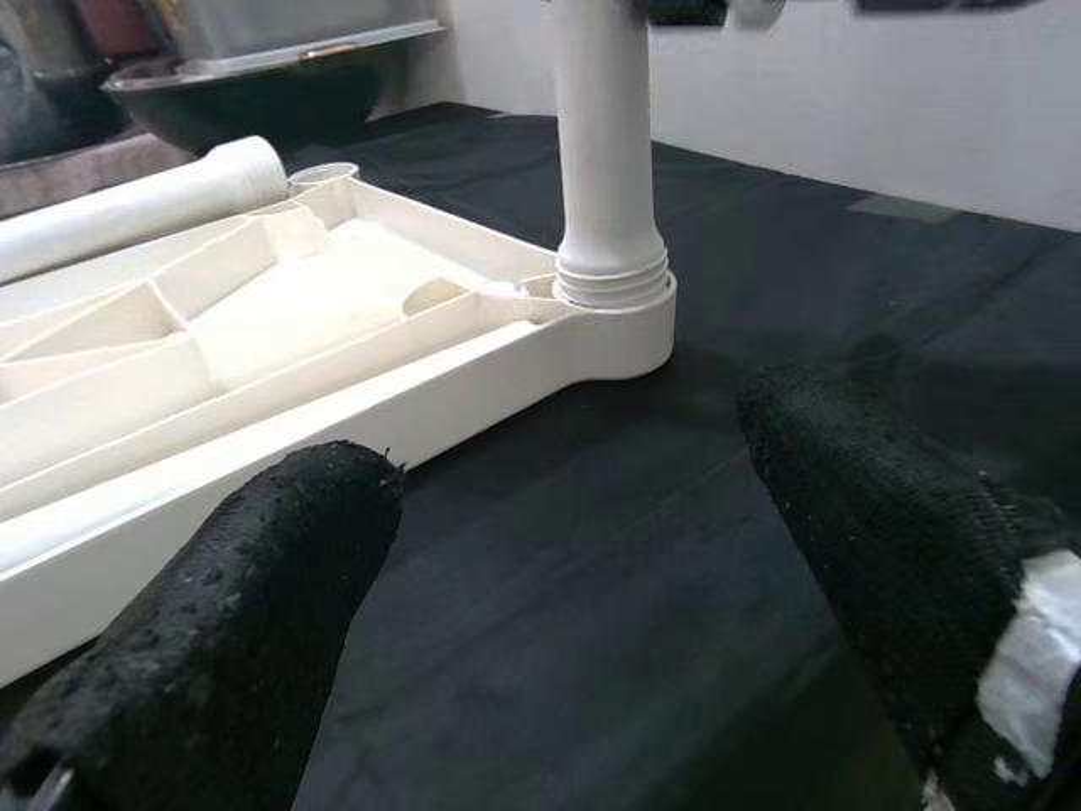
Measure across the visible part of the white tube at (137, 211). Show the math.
Physical size ≈ 3.3 cm
Opposite edges: (129, 182), (146, 240)
Size in the image = √((146 - 129)² + (240 - 182)²) = 60 px
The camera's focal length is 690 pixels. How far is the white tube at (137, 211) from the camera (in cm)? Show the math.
Distance = focal length × physical size / size in the image = 690 × 3.3 / 60 = 38.0 cm
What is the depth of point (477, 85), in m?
0.757
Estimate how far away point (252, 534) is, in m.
0.068
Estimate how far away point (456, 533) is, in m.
0.214
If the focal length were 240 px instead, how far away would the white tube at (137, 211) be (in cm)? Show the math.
Distance = focal length × physical size / size in the image = 240 × 3.3 / 60 = 13.2 cm
